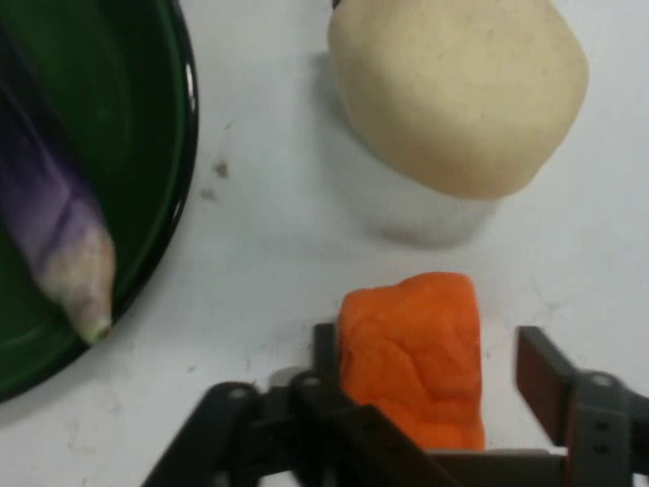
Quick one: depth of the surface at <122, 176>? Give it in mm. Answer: 240 mm.
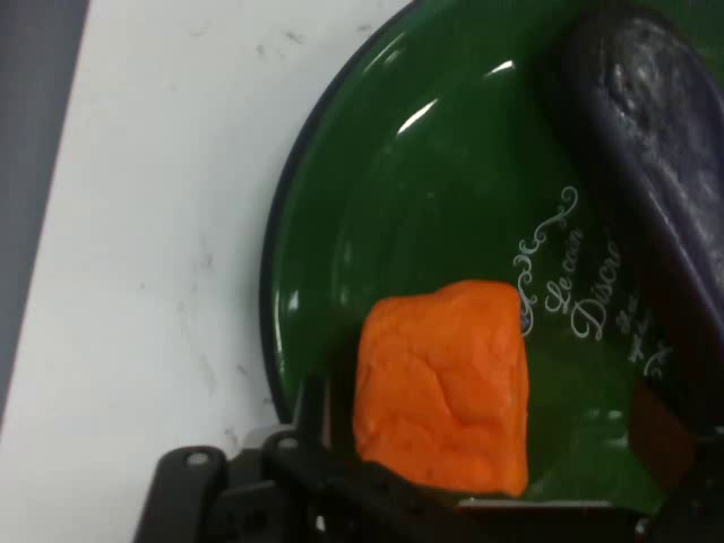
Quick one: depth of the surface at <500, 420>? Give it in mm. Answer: 200 mm.
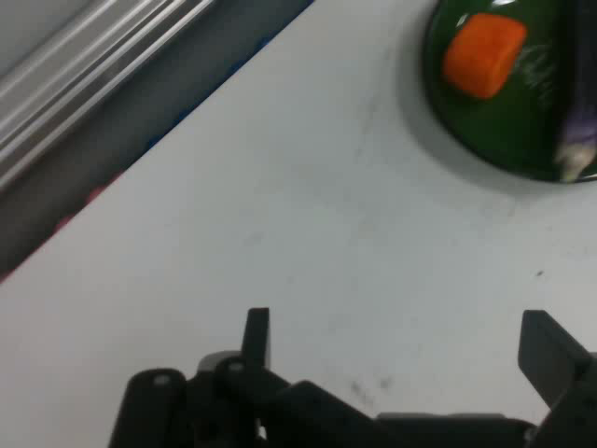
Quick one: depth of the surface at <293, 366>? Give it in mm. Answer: 444 mm.
